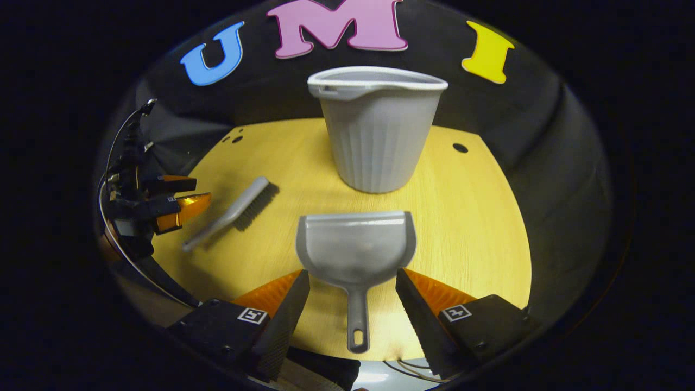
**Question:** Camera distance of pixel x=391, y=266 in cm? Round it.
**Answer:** Approx. 24 centimeters.

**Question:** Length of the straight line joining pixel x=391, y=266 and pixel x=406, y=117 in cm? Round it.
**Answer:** Approx. 24 centimeters.

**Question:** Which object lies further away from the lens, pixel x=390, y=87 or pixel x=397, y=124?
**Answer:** Pixel x=397, y=124.

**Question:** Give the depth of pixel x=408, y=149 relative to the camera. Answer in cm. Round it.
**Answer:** Approx. 24 centimeters.

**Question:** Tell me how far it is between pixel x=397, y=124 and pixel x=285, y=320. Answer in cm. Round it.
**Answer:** Approx. 25 centimeters.

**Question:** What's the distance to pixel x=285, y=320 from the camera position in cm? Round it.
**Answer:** Approx. 7 centimeters.

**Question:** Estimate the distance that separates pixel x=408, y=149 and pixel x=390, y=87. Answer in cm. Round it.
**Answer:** Approx. 12 centimeters.

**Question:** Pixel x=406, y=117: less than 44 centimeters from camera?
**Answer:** Yes.

